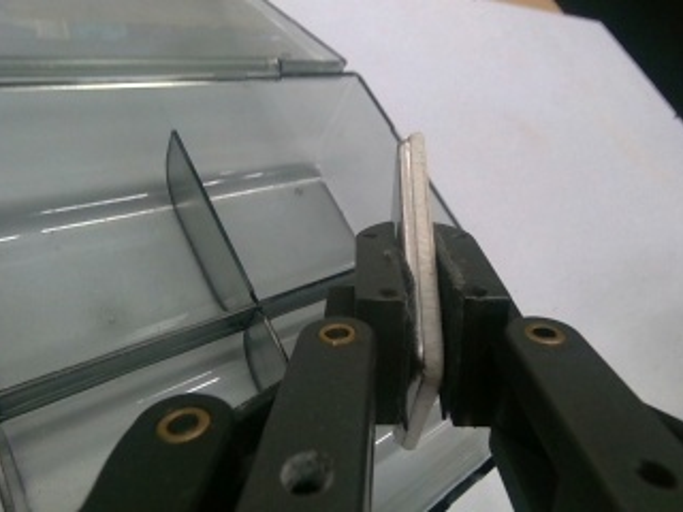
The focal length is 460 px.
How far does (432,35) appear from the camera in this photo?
0.295 m

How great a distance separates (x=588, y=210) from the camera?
0.881 feet

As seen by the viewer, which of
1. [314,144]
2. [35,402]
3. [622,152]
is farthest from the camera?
[622,152]

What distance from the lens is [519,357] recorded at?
66 millimetres

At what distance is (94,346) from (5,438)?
28 mm

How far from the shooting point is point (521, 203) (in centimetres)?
24.4

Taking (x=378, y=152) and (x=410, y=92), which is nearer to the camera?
(x=378, y=152)

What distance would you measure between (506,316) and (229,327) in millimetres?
80

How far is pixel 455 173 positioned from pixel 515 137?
7.1cm

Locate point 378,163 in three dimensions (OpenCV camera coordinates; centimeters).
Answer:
(1.3, -3.2, 16.2)

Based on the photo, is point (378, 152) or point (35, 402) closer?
point (35, 402)

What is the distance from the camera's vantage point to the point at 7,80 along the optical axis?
0.359ft

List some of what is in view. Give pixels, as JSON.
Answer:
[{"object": "card", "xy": [419, 265]}]

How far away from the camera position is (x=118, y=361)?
0.384 feet

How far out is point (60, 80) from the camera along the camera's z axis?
0.117m

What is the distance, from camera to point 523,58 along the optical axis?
1.100 ft

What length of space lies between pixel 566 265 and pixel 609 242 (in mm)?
51

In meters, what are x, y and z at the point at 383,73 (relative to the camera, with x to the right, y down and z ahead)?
(0.023, -0.099, 0.251)
